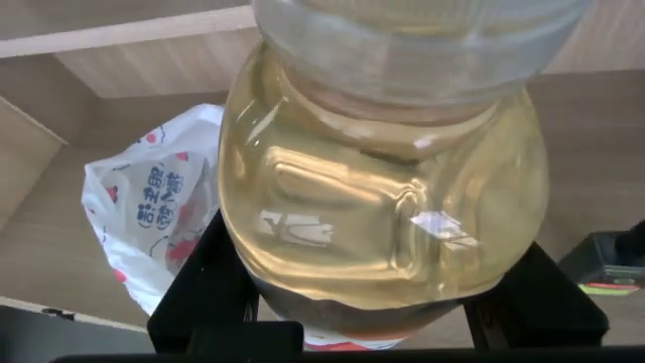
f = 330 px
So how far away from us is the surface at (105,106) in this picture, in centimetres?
83.0 cm
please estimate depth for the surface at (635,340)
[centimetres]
32.7 cm
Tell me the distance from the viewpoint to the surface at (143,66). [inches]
27.6 in
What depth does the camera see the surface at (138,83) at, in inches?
29.7 in
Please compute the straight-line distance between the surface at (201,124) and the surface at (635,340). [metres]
0.618 m
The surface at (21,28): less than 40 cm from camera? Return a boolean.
false
